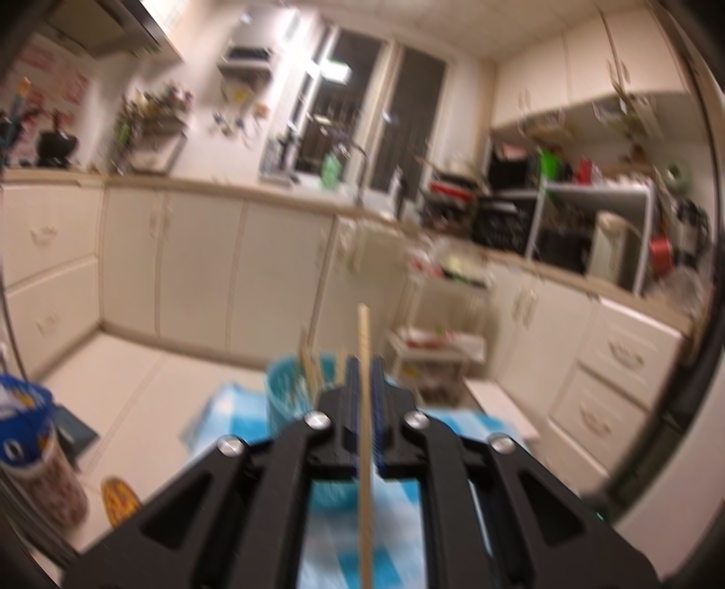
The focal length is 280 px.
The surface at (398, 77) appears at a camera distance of 1.531m.
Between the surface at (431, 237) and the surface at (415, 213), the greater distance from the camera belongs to the surface at (415, 213).
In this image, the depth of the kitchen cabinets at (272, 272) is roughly 1.101m.
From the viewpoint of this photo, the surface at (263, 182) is 1.477m away.
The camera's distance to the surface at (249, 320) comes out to 1.140m.
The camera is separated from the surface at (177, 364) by 1.036m.
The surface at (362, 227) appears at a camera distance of 1.008m.
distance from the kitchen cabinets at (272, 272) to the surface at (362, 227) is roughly 0.410m
